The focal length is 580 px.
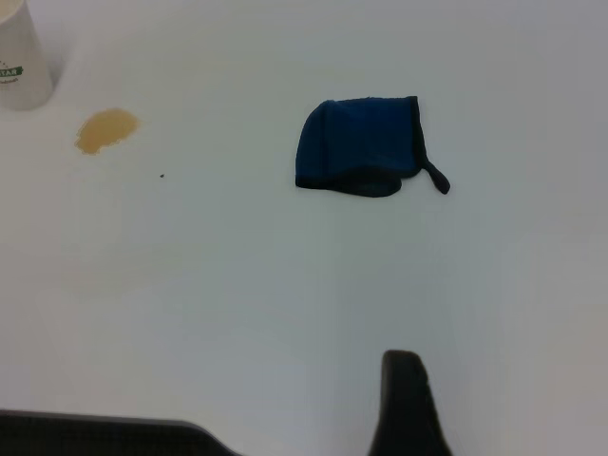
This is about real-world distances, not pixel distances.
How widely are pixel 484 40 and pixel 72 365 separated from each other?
22.99 inches

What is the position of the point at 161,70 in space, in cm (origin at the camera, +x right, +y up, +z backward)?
(-16.1, 19.1, -68.3)

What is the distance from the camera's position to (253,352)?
0.499 metres

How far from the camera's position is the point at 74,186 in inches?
23.41

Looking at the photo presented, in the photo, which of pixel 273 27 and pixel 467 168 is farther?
pixel 273 27

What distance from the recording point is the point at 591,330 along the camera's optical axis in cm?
50.8

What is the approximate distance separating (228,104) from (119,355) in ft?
1.003

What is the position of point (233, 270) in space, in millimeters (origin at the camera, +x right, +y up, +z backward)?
(-62, -35, -542)

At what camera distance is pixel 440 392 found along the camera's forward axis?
0.479 meters

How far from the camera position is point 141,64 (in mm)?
690

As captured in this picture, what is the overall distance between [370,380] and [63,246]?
0.314 metres

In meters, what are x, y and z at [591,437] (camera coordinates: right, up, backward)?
(0.231, -0.162, -0.459)

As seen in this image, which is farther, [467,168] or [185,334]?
[467,168]

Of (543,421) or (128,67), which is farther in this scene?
(128,67)

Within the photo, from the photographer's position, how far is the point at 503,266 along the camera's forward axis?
0.542 metres

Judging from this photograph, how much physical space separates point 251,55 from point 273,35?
1.72 inches

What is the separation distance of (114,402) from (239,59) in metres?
0.417

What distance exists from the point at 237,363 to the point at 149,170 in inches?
9.17

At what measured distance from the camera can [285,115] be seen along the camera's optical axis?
645 mm

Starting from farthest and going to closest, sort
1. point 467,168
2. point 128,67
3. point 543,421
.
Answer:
point 128,67 > point 467,168 > point 543,421

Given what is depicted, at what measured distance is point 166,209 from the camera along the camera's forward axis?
57.9 cm

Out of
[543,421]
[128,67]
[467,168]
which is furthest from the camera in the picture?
[128,67]

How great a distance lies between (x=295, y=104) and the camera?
0.655 meters
